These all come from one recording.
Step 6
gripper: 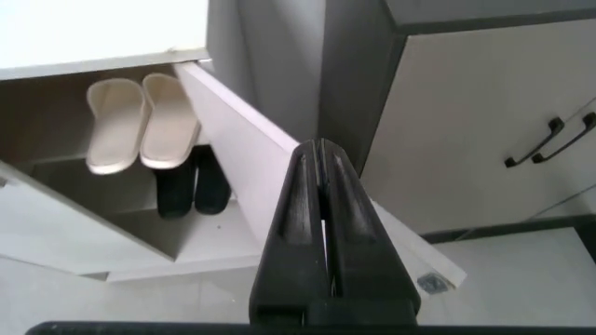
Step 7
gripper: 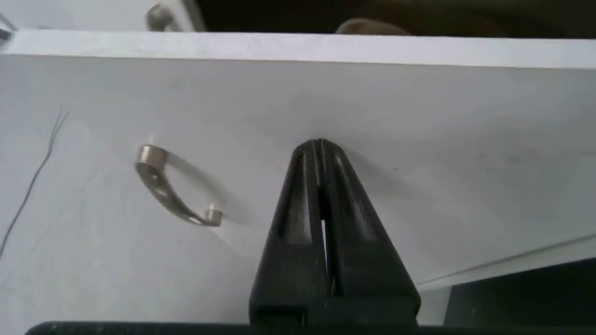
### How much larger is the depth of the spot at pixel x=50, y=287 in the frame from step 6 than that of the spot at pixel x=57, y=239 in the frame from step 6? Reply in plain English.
Along the optical axis, the spot at pixel x=50, y=287 in the frame from step 6 is offset behind the spot at pixel x=57, y=239 in the frame from step 6 by 13.0 in.

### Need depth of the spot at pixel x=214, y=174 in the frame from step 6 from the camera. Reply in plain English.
The scene depth at the spot at pixel x=214, y=174 in the frame from step 6 is 28.1 in.

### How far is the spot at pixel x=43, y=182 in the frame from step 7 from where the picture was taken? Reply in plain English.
The range from the camera to the spot at pixel x=43, y=182 in the frame from step 7 is 40.8 in.

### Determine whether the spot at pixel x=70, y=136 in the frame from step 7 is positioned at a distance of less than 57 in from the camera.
yes

